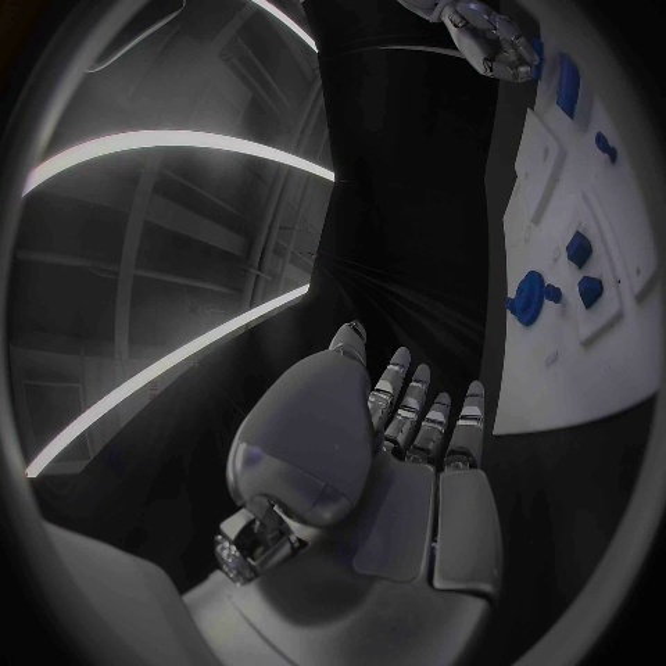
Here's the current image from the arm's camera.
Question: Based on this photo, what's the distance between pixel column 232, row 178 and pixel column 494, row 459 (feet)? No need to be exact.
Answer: 9

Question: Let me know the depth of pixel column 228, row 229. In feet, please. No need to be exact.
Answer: 6

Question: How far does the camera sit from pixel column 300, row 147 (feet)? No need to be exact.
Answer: 7

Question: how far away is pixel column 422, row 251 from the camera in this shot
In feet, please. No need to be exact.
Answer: 4

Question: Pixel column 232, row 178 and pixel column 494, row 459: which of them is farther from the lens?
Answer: pixel column 232, row 178

